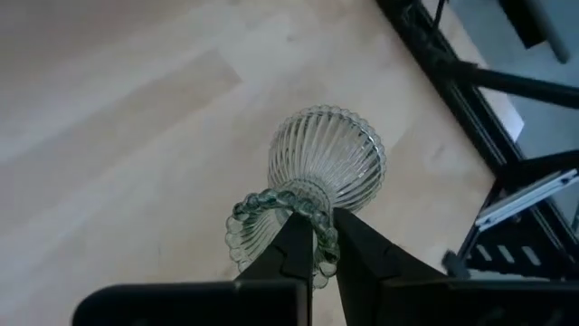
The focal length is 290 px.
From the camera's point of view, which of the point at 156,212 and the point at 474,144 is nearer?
the point at 156,212

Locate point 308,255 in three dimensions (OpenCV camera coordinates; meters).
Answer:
(0.004, 0.021, 0.069)

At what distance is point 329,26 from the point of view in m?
0.409

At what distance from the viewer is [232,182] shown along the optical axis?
0.303m

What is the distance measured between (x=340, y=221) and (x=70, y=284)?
0.808 feet

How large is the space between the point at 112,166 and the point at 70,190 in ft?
0.120

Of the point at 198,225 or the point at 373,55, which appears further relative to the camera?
the point at 373,55

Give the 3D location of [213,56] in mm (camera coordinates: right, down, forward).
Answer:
(-87, -120, 321)

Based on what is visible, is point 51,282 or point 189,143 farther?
point 189,143

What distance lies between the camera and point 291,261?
0.066 meters

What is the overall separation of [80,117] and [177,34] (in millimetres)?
128

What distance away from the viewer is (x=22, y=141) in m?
0.233

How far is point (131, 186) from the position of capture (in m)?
0.261

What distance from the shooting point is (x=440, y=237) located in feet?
1.379

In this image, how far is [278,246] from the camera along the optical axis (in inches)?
2.91

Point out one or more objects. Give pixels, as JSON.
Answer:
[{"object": "ribbed olive-green glass candle holder", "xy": [327, 163]}]

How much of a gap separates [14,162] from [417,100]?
488 mm

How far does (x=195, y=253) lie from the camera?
274 mm
